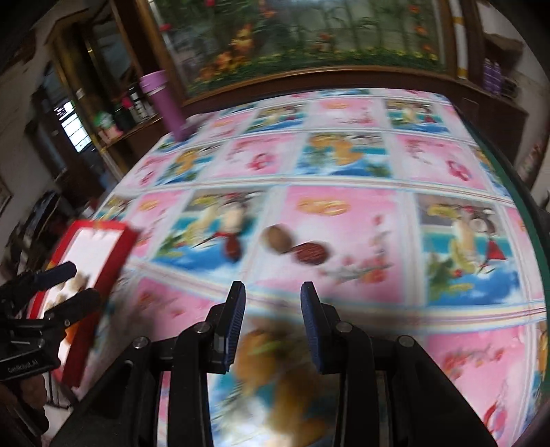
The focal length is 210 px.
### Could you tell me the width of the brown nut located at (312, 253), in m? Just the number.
0.018

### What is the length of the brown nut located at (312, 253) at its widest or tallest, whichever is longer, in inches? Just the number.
1.1

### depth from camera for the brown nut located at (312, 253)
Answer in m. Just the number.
0.169

